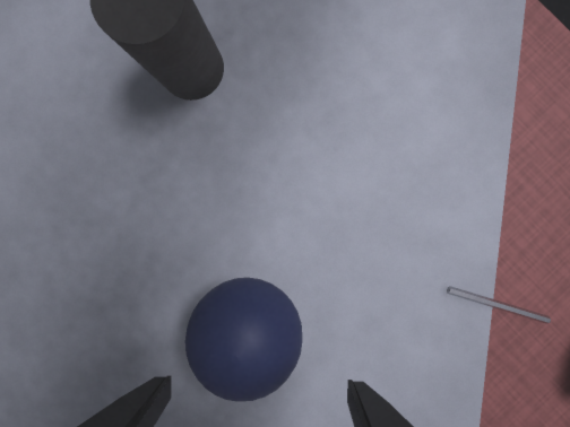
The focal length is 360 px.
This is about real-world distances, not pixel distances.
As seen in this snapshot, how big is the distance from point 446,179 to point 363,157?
0.057 m

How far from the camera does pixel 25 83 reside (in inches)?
10.03

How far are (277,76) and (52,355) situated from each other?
0.802 ft

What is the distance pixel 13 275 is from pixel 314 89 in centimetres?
24.3

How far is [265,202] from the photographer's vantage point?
247 millimetres

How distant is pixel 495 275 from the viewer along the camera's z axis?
24.0 cm

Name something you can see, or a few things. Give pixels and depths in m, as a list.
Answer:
- ball (243,339): 0.183 m
- cylinder (156,23): 0.165 m

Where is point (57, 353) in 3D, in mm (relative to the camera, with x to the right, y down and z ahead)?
(-154, 94, 255)

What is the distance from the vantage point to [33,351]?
10.06 inches

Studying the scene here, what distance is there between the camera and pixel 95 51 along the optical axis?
0.828 ft

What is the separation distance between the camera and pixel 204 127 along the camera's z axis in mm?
249

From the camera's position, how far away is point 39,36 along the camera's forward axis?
25.4 cm

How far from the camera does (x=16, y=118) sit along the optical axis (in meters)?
0.255

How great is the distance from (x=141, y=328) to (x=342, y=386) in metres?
0.140

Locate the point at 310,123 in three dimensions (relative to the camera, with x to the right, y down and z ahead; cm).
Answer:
(1.8, -6.2, 24.5)
